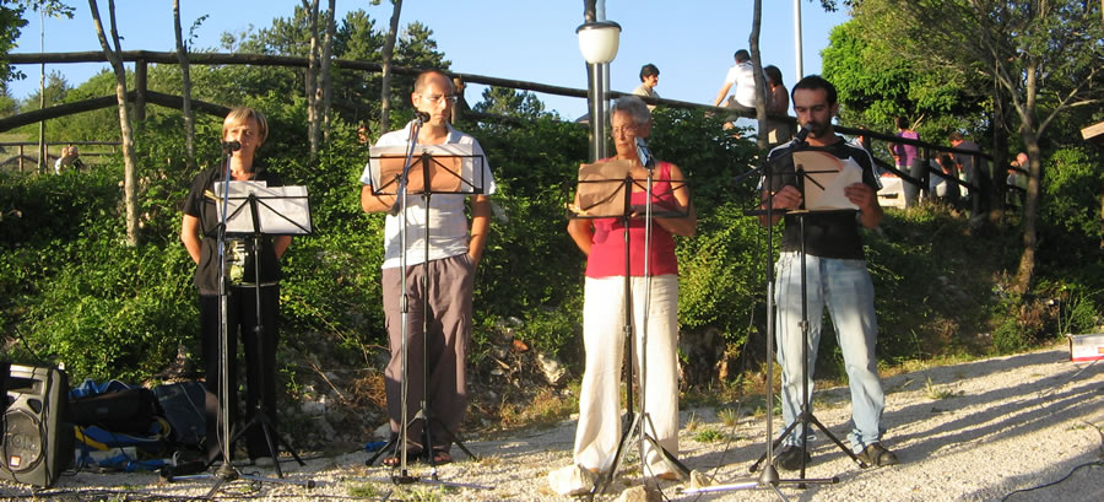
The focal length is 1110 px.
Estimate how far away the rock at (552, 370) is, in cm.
950.8
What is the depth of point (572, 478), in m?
5.35
